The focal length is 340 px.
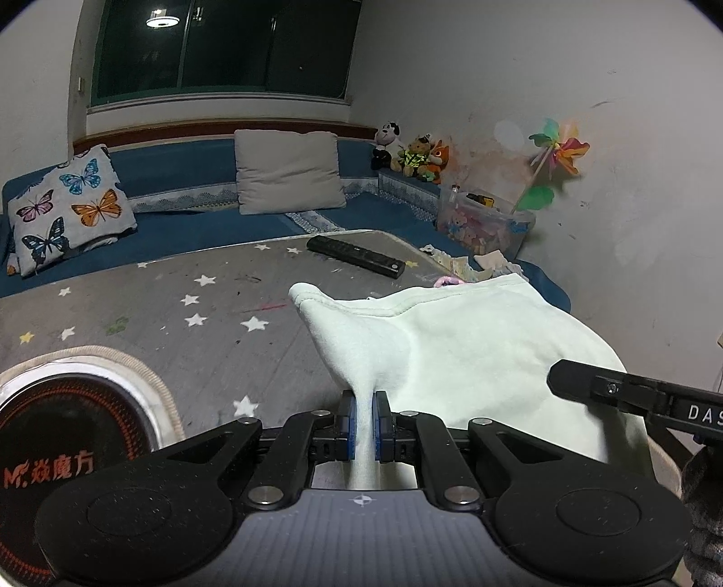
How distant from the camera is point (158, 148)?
130.4 cm

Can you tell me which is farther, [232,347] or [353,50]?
[353,50]

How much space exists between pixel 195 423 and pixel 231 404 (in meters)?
0.037

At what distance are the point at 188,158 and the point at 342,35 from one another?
1.841 metres

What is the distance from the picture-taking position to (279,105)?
211.0 centimetres

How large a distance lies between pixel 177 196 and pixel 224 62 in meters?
1.307

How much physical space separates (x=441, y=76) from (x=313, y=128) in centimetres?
95.7

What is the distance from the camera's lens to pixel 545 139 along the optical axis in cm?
114.6

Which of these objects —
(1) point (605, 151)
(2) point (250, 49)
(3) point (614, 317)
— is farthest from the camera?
(2) point (250, 49)

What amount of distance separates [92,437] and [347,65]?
3.069 m

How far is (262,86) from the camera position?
6.780 ft

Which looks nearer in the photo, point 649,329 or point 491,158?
point 649,329

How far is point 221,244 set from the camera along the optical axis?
4.160 feet

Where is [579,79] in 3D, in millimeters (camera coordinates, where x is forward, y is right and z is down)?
(971, 960, -1055)

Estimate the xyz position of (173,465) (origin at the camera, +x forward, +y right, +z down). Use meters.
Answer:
(0.067, -0.047, 0.037)

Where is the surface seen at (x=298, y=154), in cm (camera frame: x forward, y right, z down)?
(161.9, -35.2, -86.4)

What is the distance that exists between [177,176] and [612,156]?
6.709 ft

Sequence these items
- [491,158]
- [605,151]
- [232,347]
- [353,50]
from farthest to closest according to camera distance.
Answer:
[353,50]
[491,158]
[605,151]
[232,347]

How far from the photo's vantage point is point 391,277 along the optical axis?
51.1 centimetres

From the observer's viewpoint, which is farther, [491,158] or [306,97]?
[306,97]

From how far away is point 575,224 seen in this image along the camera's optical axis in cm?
124.6

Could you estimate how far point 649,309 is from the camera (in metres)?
1.009

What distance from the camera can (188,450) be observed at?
7.9 centimetres
